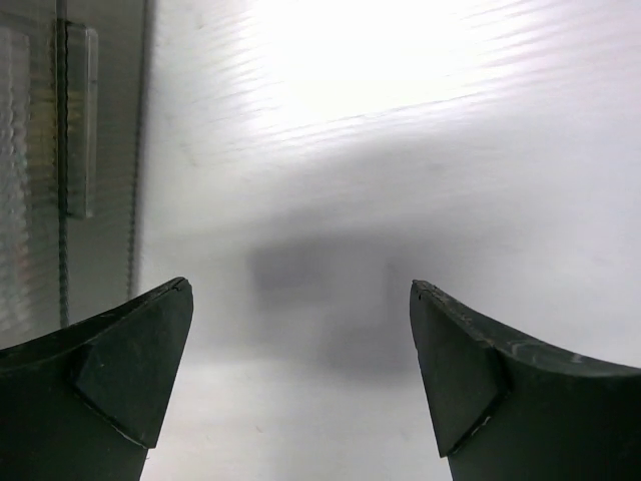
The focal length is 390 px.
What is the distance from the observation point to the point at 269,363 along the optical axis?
22.1cm

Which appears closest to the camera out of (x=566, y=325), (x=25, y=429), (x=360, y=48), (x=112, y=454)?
(x=25, y=429)

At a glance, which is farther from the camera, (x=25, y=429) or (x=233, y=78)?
(x=233, y=78)

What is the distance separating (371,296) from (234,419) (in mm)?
117

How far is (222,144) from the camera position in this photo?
189 millimetres

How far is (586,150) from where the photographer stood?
166 millimetres

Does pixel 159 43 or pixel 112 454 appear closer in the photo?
pixel 112 454

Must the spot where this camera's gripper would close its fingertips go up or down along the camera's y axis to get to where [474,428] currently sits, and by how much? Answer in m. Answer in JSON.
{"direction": "down", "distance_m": 0.025}

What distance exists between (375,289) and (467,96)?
98mm

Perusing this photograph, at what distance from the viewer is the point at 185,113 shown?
0.613 ft

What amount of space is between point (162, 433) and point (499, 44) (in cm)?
28.1

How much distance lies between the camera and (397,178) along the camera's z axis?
181mm

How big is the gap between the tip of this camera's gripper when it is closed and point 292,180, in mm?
62

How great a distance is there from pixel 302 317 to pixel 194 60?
0.14 meters

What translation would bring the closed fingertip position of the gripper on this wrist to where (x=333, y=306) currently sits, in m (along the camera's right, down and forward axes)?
(0.016, 0.015, 0.056)

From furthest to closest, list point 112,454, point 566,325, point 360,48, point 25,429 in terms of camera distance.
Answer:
point 566,325 > point 360,48 > point 112,454 > point 25,429

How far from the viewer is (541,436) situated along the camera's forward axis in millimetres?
63

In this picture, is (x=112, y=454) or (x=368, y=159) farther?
(x=368, y=159)

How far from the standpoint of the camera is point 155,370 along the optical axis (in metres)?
0.12

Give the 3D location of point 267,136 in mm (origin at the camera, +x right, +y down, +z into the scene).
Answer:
(-21, -50, 184)

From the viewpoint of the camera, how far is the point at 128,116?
178mm

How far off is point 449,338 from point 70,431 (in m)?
0.09

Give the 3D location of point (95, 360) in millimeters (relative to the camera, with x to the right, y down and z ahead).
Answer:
(-48, 25, 86)

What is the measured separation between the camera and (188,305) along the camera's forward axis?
5.82 inches

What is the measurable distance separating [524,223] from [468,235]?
25 mm

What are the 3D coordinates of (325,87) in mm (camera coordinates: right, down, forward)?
(5, -70, 174)

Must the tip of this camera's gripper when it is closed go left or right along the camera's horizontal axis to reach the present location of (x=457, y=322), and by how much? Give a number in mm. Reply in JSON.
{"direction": "right", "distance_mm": 42}
